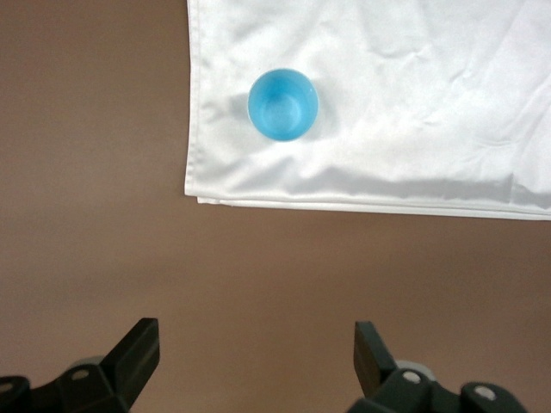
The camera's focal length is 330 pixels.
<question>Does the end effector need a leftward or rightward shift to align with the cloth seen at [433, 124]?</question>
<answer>right</answer>
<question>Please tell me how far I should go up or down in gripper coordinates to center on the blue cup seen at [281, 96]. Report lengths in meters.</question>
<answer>up by 0.184 meters</answer>
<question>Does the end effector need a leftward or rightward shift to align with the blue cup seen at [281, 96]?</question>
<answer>right</answer>
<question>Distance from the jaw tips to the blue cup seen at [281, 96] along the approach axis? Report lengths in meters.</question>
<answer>0.279 meters</answer>
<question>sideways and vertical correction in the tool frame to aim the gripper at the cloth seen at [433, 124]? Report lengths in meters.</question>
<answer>right by 0.215 meters, up by 0.151 meters</answer>
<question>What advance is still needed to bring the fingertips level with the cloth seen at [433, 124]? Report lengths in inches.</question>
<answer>11.4 inches</answer>
